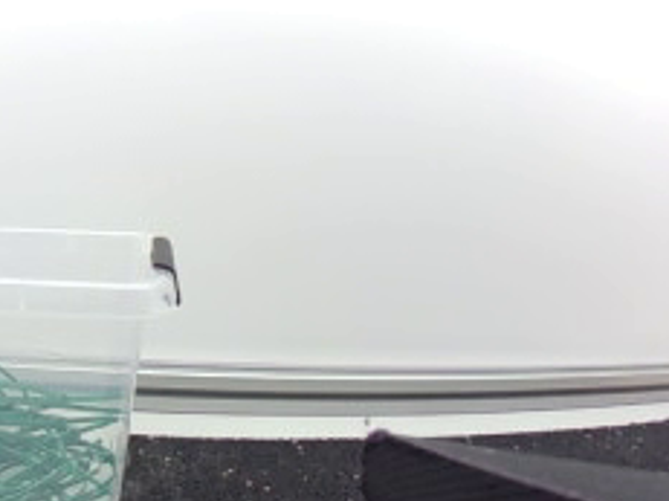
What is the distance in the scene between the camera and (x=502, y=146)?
675mm

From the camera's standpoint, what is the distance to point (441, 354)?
2.291 ft

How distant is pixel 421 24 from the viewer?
627 millimetres

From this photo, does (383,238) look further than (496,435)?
Yes

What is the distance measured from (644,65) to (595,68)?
0.275 feet

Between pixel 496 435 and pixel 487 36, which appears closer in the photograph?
pixel 496 435

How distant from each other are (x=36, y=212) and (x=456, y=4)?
463 mm

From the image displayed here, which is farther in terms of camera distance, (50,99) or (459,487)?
(50,99)

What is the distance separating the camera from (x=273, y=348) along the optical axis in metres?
0.644

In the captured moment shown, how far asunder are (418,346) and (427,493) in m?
0.620

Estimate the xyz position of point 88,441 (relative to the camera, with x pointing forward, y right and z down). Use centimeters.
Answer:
(31.5, -12.5, 10.1)

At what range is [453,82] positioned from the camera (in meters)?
0.647

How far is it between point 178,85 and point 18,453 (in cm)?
37.2

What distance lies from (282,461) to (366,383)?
0.169 metres

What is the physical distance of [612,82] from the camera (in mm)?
704

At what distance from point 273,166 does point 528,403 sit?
37.4 centimetres

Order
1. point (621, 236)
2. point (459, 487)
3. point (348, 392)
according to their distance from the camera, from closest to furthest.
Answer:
1. point (459, 487)
2. point (348, 392)
3. point (621, 236)

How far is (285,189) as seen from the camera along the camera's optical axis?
0.617 meters

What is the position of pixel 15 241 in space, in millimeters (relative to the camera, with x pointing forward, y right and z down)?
(435, -229, -7)

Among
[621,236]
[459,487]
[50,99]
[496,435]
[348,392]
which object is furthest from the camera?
[621,236]

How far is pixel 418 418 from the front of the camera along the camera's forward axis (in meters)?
0.637

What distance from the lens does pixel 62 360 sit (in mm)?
296

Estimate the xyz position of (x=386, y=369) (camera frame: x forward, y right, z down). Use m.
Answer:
(0.666, 0.056, 0.119)
